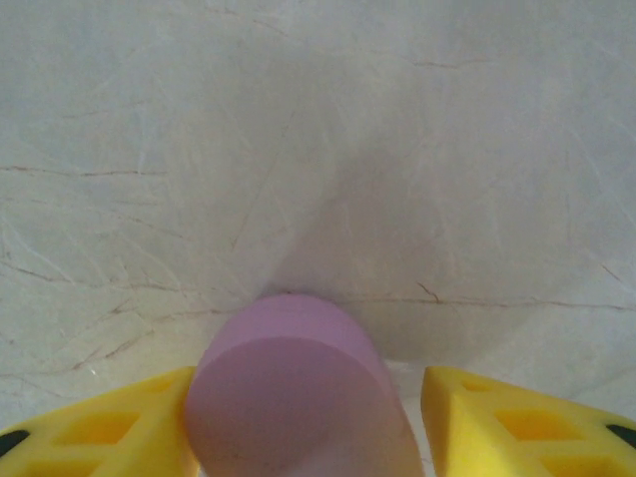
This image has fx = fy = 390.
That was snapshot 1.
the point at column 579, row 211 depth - 93 mm.
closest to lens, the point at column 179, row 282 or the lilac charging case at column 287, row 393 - The lilac charging case at column 287, row 393.
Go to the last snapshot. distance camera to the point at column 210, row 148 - 81 mm.
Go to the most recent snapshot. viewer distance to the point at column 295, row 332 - 70 mm.
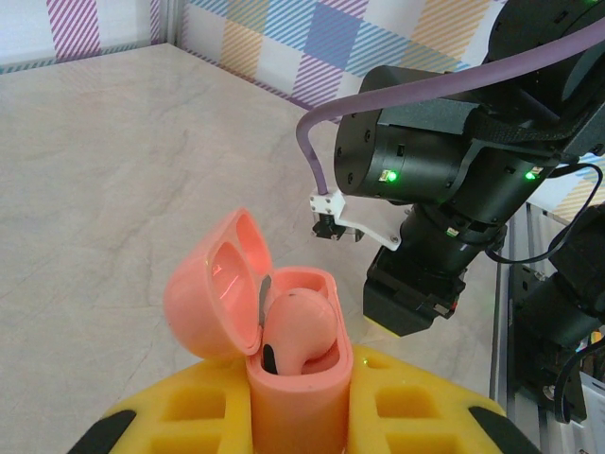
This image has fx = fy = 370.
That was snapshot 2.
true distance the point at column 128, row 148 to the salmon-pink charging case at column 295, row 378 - 464 mm.
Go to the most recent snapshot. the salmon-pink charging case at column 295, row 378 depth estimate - 65 mm.
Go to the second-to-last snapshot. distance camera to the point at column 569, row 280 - 99 mm.
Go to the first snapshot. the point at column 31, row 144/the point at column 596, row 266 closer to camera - The point at column 31, row 144.
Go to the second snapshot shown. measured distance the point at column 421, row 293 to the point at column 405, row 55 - 509 mm.
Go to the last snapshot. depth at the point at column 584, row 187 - 604 mm.
